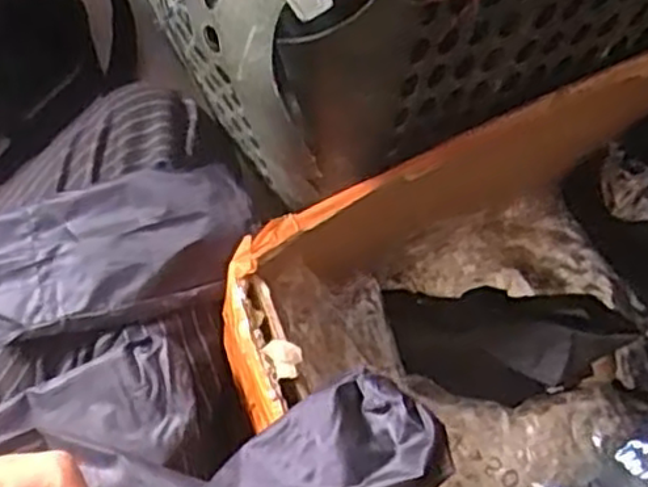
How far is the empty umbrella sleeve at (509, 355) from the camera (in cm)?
53.5
